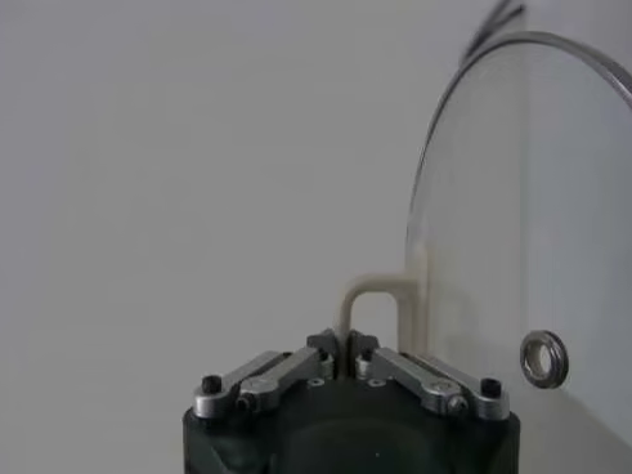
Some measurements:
| depth to pixel [627, 45] (centimeters) | 37 |
| depth of pixel [101, 295] (centimeters) | 62 |
| distant one of pixel [394, 18], pixel [61, 374] | pixel [61, 374] |
| pixel [218, 287] z-depth (centimeters) | 60 |
| spatial distance pixel [218, 287] to pixel [115, 214] (centimeters) | 18 |
| camera-to-pixel [343, 147] distance (centimeters) | 56 |
